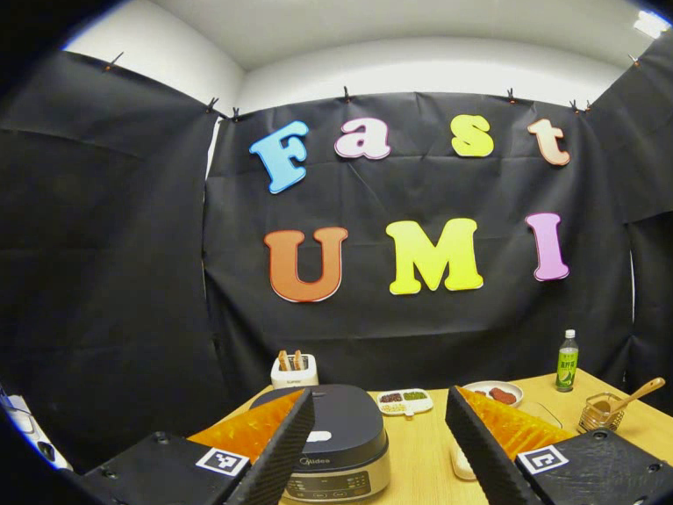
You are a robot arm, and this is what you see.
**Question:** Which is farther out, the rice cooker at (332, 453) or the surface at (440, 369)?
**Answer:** surface at (440, 369)

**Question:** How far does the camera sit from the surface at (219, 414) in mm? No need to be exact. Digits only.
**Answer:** 897

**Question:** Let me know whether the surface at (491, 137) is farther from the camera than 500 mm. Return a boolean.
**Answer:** True

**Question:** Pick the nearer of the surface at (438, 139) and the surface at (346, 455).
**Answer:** surface at (346, 455)

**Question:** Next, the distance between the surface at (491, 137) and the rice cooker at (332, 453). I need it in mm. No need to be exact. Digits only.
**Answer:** 1278

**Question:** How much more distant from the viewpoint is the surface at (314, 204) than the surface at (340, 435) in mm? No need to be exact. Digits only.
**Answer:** 781

